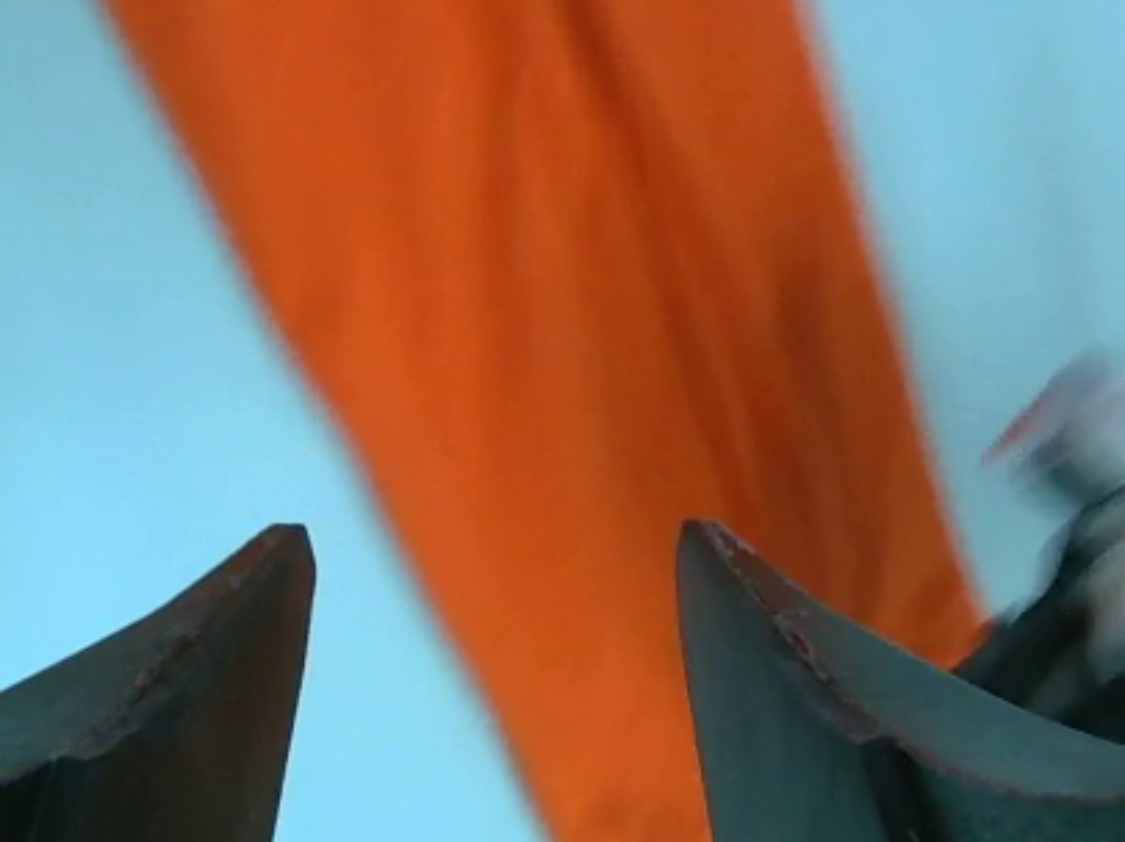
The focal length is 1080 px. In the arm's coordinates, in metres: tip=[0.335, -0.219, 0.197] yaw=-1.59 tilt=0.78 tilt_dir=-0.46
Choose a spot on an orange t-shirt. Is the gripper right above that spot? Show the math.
Orange t-shirt: pixel (522, 220)
Spot straight below the gripper: (260, 361)
Offset right in the image ≈ 0.081 m
Offset up in the image ≈ 0.040 m
Image right, in the arm's axes = (cos(yaw), sin(yaw)) = (cos(-1.59), sin(-1.59)) = (-0.019, -1.000)
Image up, in the arm's axes = (-sin(yaw), cos(yaw)) = (1.000, -0.019)
Move = offset right · image right + offset up · image up = 0.081 · (-0.019, -1.000) + 0.040 · (1.000, -0.019) = (0.038, -0.082) m
New position = tip + move = (0.335, -0.219) + (0.038, -0.082) = (0.373, -0.301) m
Length of the move = √(0.038² + (-0.082)²) = 0.090 m
Lined up (within 0.02 m)? 0.090 ≥ 0.02, so no
